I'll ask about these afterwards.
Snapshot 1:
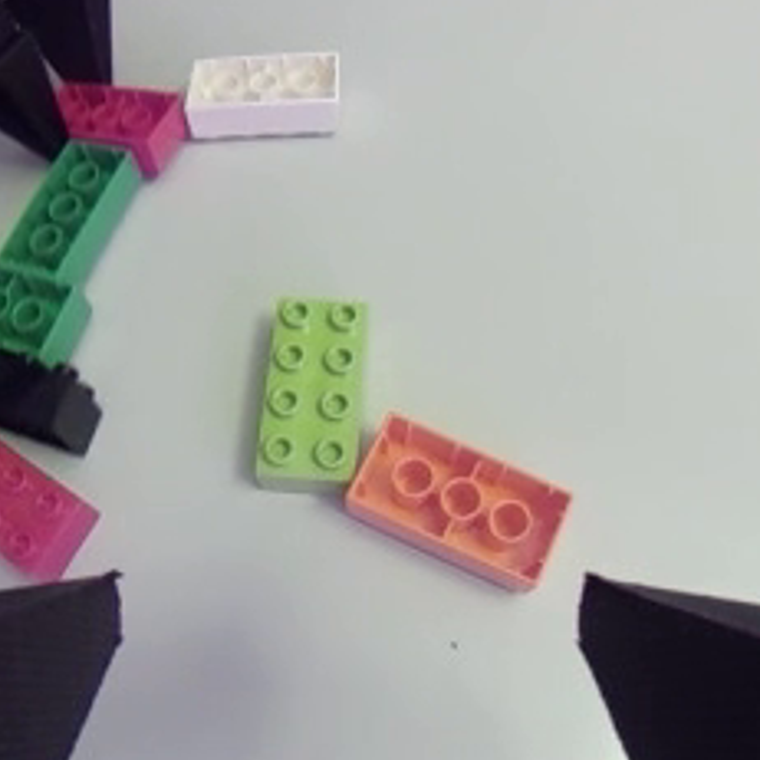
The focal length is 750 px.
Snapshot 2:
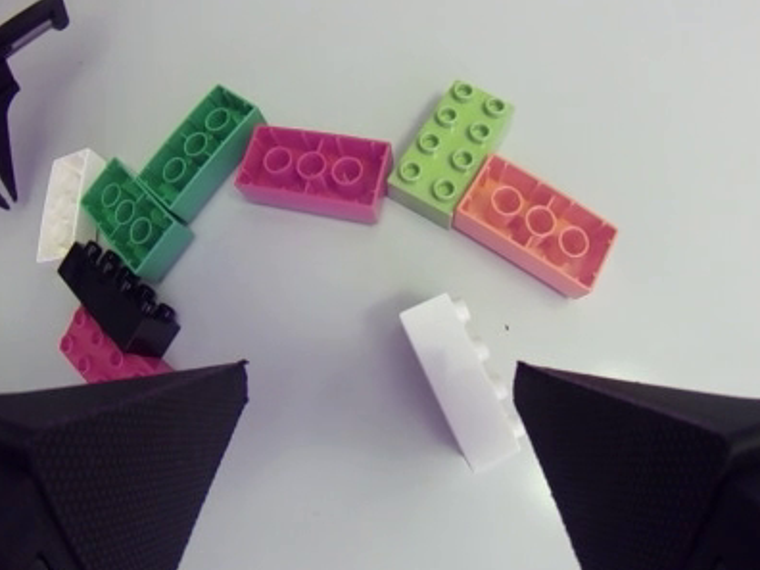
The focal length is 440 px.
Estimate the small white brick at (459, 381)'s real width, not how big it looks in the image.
roughly 2.0 cm

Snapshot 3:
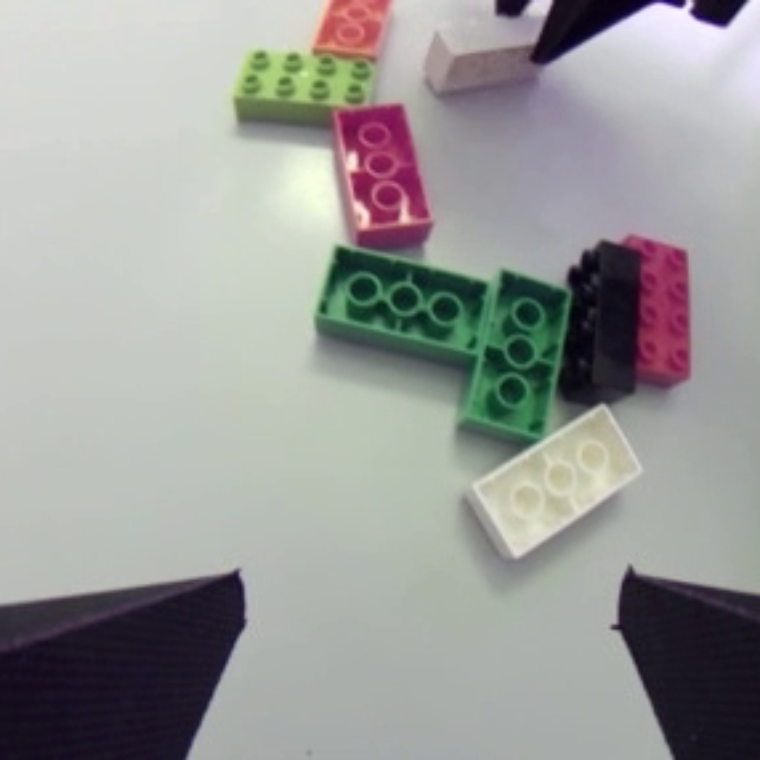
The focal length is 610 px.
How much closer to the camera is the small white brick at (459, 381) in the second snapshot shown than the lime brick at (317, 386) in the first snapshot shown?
9.4 cm

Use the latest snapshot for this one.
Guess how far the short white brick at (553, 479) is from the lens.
roughly 22.6 cm

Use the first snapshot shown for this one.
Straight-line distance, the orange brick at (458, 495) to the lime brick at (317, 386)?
roughly 5.6 cm

